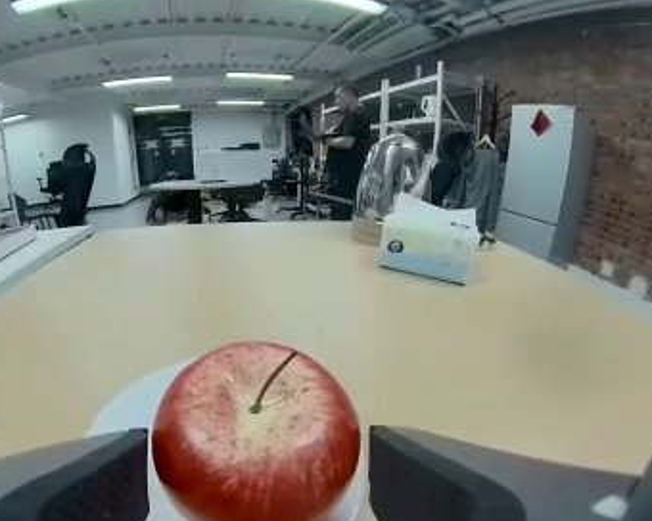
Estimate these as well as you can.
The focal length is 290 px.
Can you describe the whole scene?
A red apple sits on a white plate on a light wood-toned table, between the dark fingers of a gripper. Farther back on the table are a light-coloured box and a shiny silver object. Behind the table is a large room with office chairs, desks, white shelving, a person standing, and a brick wall.

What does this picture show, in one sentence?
It shows a gripper's dark fingers on either side of a red apple on a table, with an office-like workspace in the background.

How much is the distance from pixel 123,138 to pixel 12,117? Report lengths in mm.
2465 millimetres.

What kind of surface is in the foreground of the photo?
A light wood-toned tabletop

